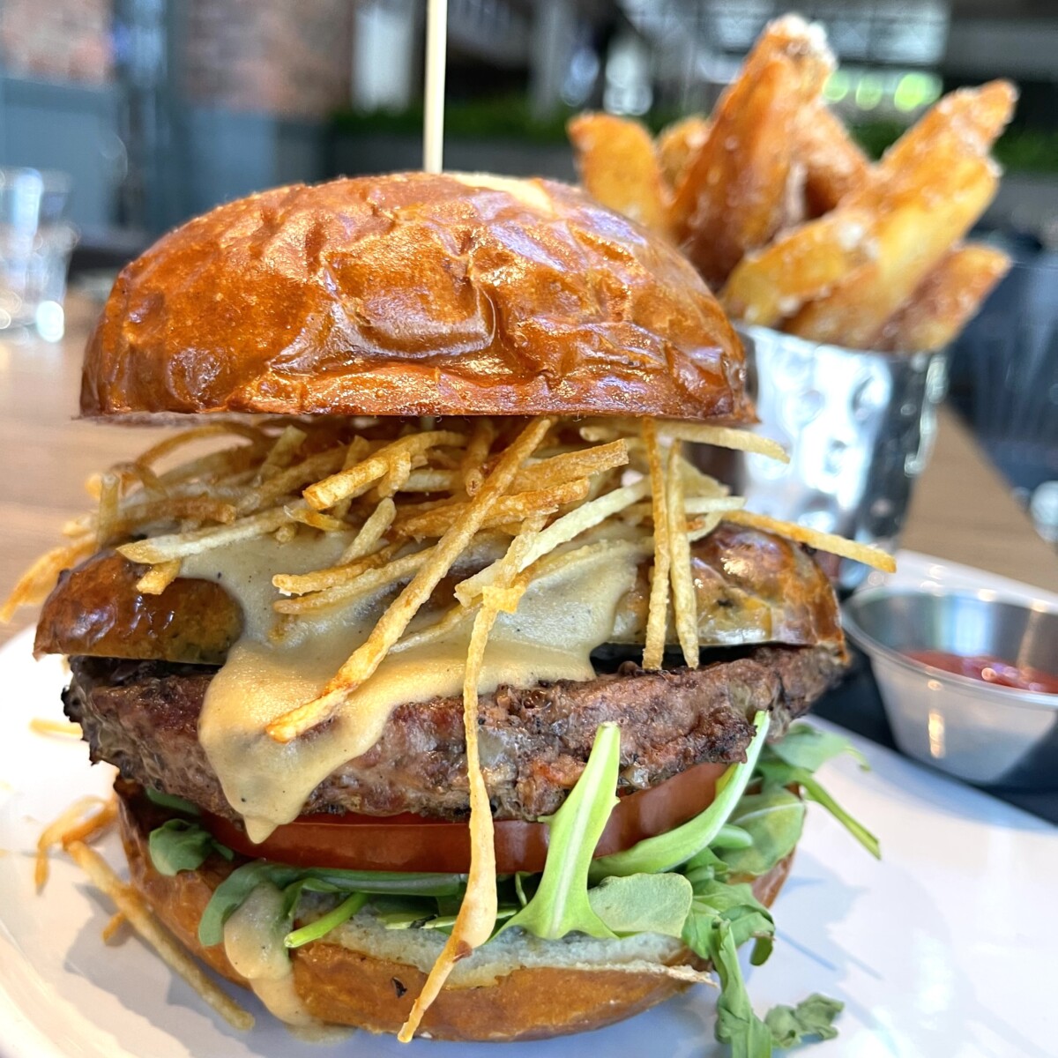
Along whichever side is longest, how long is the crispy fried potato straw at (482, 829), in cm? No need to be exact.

Around 7 centimetres

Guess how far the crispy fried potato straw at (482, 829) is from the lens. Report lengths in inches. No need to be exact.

Around 8 inches

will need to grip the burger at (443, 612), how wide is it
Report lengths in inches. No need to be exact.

Around 5 inches

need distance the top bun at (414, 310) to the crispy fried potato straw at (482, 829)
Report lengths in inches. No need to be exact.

Around 3 inches

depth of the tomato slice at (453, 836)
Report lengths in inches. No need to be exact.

Around 9 inches

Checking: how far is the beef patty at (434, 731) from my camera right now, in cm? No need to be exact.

Around 21 centimetres

